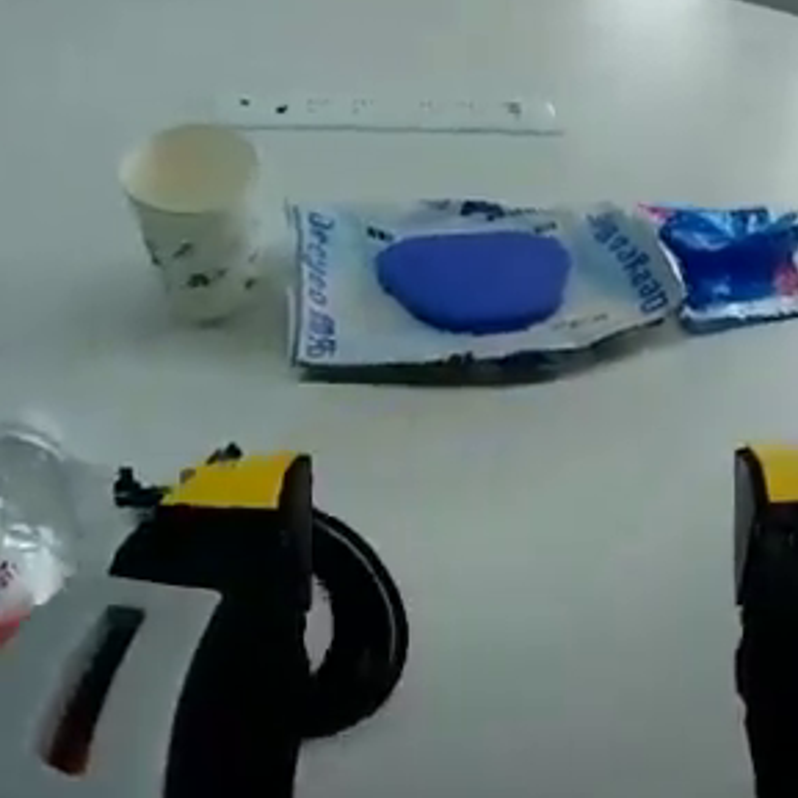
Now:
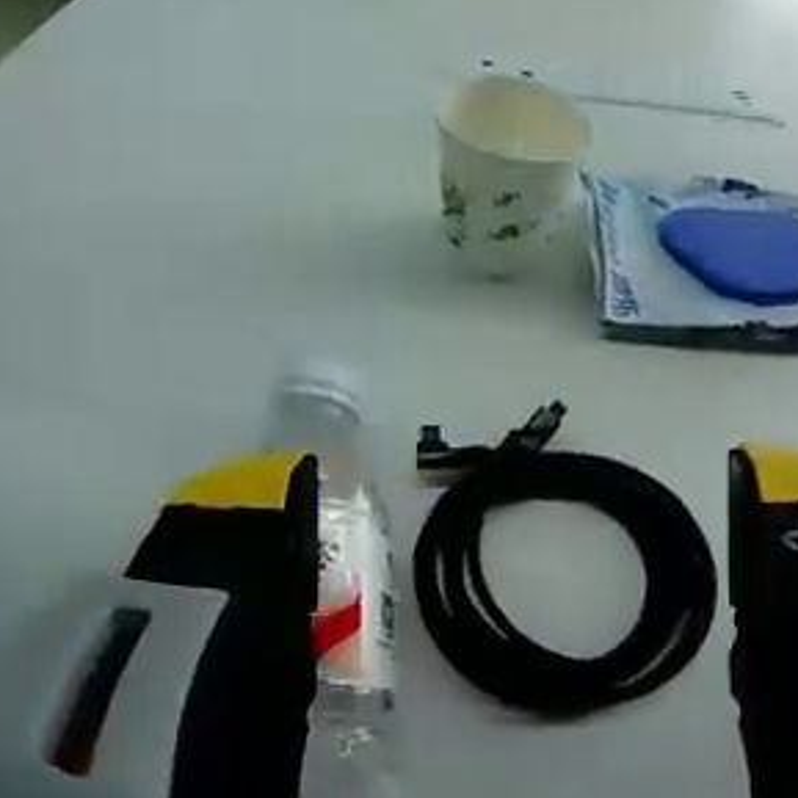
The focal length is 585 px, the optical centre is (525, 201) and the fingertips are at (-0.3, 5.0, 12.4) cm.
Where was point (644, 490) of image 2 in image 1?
[326, 529]
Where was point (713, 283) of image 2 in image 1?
[424, 315]
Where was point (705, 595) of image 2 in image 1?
[392, 634]
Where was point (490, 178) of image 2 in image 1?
[168, 229]
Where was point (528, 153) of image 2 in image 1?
[188, 203]
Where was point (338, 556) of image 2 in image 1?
[19, 576]
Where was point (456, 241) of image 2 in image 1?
[167, 290]
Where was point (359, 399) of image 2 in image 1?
[61, 444]
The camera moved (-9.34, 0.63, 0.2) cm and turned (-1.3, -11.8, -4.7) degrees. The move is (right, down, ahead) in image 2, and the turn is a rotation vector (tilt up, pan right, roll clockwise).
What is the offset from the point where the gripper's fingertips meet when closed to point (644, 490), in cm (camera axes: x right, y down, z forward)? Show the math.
Match in image 1: (326, 529)
Lens distortion: too large to triangulate
Estimated depth ≈ 20.3 cm
Right of the camera ≈ 4.6 cm
Down from the camera ≈ 11.1 cm
Offset = (right, down, depth) - fingertips = (4.6, 11.1, 20.3) - (-0.3, 5.0, 12.4) = (4.9, 6.1, 7.9) cm
Would the fingertips close on that exact spot? no
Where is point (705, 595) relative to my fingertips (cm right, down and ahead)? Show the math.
Match in image 1: (392, 634)
Lens distortion: too large to triangulate
Estimated depth ≈ 17.2 cm
Right of the camera ≈ 6.6 cm
Down from the camera ≈ 14.5 cm
Offset = (right, down, depth) - fingertips = (6.6, 14.5, 17.2) - (-0.3, 5.0, 12.4) = (6.9, 9.5, 4.8) cm
Would the fingertips close on that exact spot? no
